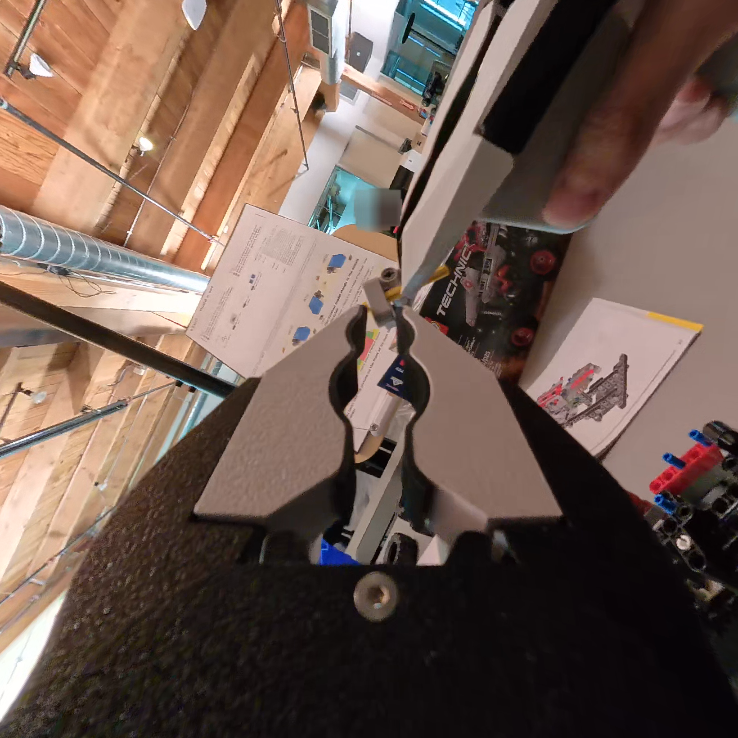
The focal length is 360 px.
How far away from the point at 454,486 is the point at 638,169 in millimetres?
462

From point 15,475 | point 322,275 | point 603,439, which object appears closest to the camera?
point 603,439

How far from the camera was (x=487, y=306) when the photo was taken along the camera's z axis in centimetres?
41.2

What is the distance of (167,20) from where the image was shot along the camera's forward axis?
275.4cm

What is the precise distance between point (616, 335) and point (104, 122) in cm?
390.9

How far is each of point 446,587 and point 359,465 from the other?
2261mm

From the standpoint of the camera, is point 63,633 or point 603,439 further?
point 603,439

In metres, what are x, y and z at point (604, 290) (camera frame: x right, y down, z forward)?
(0.228, -0.077, 0.337)

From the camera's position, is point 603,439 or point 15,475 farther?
point 15,475

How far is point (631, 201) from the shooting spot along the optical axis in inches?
13.84

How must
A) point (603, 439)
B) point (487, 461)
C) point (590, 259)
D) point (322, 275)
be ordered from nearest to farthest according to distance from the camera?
point (487, 461), point (603, 439), point (590, 259), point (322, 275)

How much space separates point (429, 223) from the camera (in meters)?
0.121

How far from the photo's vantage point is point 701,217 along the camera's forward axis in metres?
0.264

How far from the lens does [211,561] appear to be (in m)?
0.060

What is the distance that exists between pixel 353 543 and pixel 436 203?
0.757 metres

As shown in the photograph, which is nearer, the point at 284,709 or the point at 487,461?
the point at 284,709

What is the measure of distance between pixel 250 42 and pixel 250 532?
5535 millimetres

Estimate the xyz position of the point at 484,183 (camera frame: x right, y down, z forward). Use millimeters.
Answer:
(35, -56, 105)

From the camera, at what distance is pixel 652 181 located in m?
0.335

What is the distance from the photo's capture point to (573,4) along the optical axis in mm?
72

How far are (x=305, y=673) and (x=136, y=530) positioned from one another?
38 mm

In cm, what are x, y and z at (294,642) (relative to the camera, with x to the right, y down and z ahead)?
(-0.9, 3.4, 4.8)

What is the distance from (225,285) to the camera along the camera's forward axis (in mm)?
689
